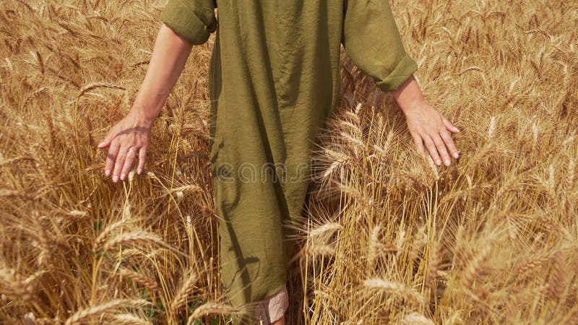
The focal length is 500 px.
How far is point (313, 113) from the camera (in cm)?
131.3
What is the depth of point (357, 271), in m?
1.215
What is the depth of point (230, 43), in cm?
123.0
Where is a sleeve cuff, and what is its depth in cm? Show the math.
Position in the image: (398, 74)
Endpoints: (381, 89), (414, 60)
Apparent size = sqrt((414 - 381)**2 + (89 - 60)**2) = 44 px
Real size ~ 11.0 cm
Distance = focal length * real size / apparent size = 500 * 11.0 / 44 = 125.0 cm
